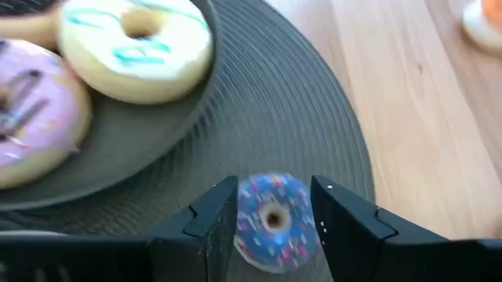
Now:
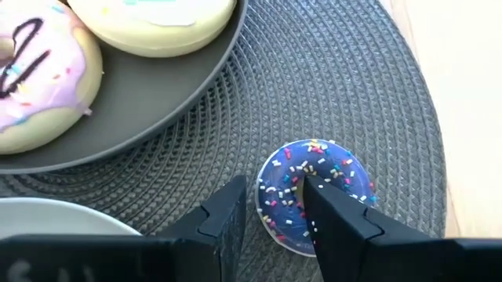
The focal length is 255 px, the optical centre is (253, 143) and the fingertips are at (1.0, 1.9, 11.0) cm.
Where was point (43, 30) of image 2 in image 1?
[40, 80]
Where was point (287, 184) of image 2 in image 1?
[255, 212]
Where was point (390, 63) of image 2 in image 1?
[333, 109]
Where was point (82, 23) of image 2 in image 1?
[75, 74]
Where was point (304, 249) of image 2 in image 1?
[272, 266]
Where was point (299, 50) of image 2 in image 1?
[262, 98]
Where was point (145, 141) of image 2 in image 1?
[130, 177]
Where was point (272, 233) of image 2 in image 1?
[243, 253]
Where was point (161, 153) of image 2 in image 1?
[144, 187]
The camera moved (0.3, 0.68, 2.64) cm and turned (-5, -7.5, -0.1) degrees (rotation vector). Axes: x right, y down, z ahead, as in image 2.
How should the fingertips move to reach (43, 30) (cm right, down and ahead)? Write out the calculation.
Same point in image 1: (40, 80)
Lens distortion: small
With the camera's turn undone = (40, 80) rotated by (5, 7.5, 0.1) degrees = (87, 63)
Parallax in x = 87 - 43 = 44 px
Pixels from centre = 87 - 253 = -166 px
Depth = (focal length × move right - pixels from centre × move ahead) / parallax = (255 × 0.3 - (-166) × 2.64) / 44 = (76.5 - (-438.24)) / 44 = 514.74 / 44 = 11.7 cm
Right of the camera ≈ -9.8 cm
Down from the camera ≈ -5.3 cm
Offset = (right, down, depth) - fingertips = (-9.8, -5.3, 11.7) - (1.0, 1.9, 11.0) = (-10.8, -7.2, 0.7) cm
Between the fingers? no
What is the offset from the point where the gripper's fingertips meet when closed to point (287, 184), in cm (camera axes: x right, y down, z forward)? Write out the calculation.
Same point in image 1: (255, 212)
Lens distortion: small
With the camera's turn undone = (255, 212) rotated by (5, 7.5, 0.1) degrees = (288, 189)
Parallax in y = 189 - 184 = 5 px, too small to triangulate
Depth by eye ≈ 10.6 cm
Right of the camera = (x - centre x) × depth / focal length = (287 - 253) × 10.6 / 255 = 1.4 cm
Down from the camera = (y - centre y) × depth / focal length = (184 - 143) × 10.6 / 255 = 1.7 cm
Offset = (right, down, depth) - fingertips = (1.4, 1.7, 10.6) - (1.0, 1.9, 11.0) = (0.4, -0.2, -0.4) cm
Between the fingers? yes
